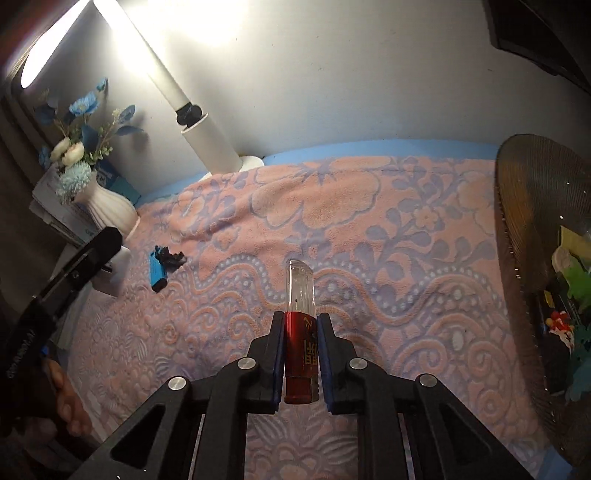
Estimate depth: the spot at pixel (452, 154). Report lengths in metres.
0.215 m or so.
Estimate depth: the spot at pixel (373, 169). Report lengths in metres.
0.217 m or so.
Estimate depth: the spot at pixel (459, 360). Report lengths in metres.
0.107 m or so.
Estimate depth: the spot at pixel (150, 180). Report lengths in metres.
0.466 m or so.
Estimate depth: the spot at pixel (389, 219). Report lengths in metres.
0.185 m or so.
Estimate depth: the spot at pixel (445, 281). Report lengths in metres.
0.139 m or so.
